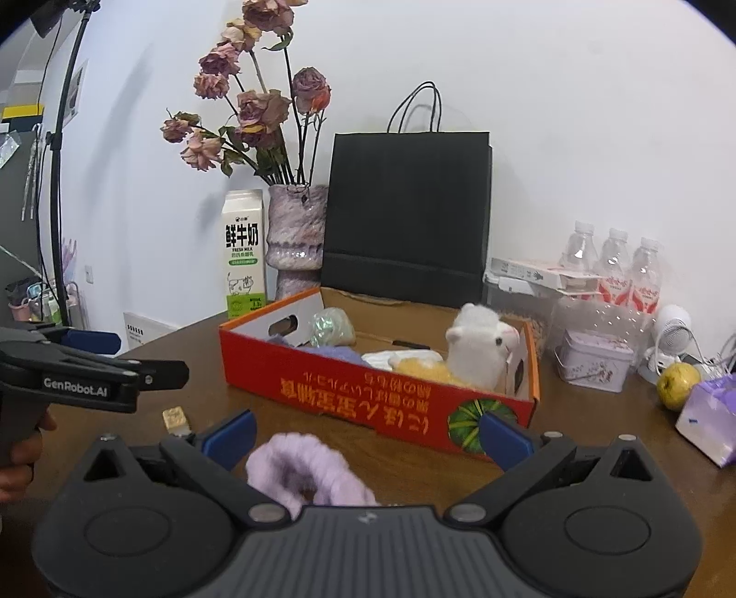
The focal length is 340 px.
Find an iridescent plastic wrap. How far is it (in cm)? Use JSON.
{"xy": [330, 324], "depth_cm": 46.2}
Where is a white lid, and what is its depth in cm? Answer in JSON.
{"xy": [581, 227], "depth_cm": 43.6}
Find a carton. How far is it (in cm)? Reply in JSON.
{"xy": [244, 231], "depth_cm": 53.6}
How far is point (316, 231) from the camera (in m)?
0.542
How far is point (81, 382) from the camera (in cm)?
11.3
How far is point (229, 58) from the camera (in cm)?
35.0
